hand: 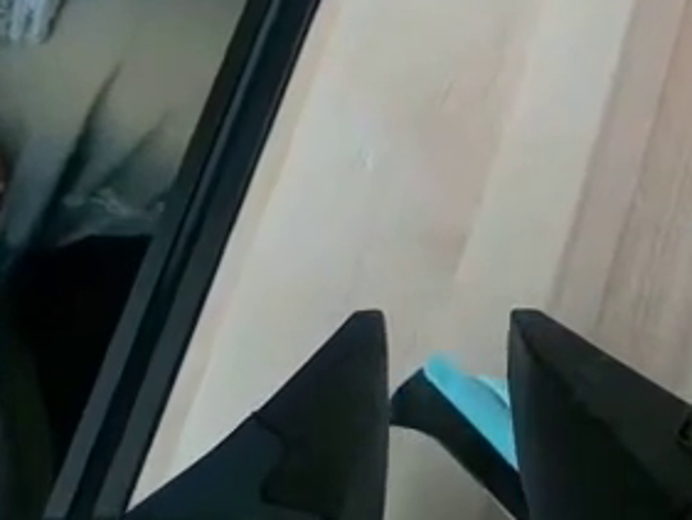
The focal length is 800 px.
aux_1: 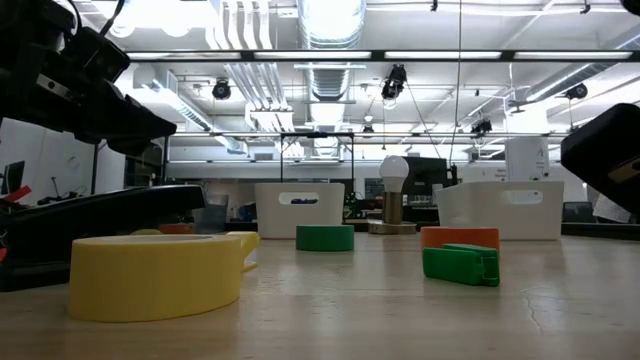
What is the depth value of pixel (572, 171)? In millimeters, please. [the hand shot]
145mm
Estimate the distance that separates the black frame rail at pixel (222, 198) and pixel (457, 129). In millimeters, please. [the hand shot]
56mm
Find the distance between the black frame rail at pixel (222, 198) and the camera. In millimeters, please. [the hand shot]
181mm
